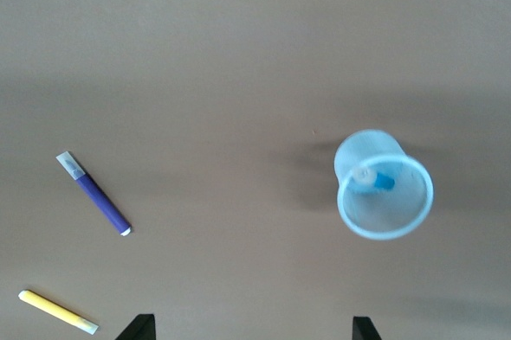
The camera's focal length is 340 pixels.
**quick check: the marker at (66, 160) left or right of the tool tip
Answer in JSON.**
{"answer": "left"}

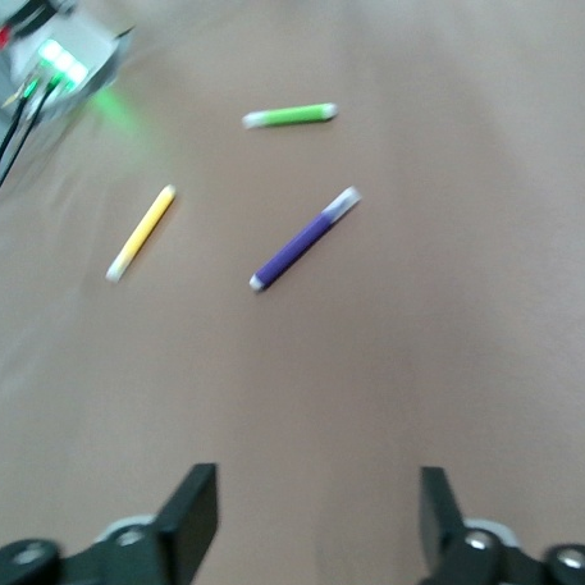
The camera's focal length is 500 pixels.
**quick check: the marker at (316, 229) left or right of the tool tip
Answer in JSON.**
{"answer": "left"}

